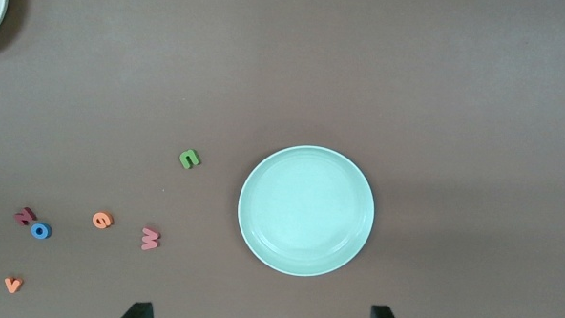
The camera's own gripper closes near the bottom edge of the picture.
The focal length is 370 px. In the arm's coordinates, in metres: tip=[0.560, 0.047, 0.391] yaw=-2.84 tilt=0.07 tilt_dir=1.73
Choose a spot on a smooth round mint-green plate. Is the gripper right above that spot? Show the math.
Smooth round mint-green plate: pixel (306, 211)
Going straight down, the gripper lands at: (282, 172)
Gap right in the picture ≈ 0.036 m
Gap up in the picture ≈ -0.060 m
Picture right, in the arm's axes = (cos(yaw), sin(yaw)) = (cos(-2.84), sin(-2.84)) = (-0.955, -0.297)
Picture up, in the arm's axes = (-sin(yaw), cos(yaw)) = (0.297, -0.955)
Move = gap right × picture right + gap up × picture up = 0.036 × (-0.955, -0.297) + (-0.060) × (0.297, -0.955) = (-0.052, 0.047) m
Goal = tip + move = (0.560, 0.047) + (-0.052, 0.047) = (0.508, 0.094) m
Length of the move = √((-0.052)² + 0.047²) = 0.070 m
Lined up (within 0.02 m)? 0.070 ≥ 0.02, so no
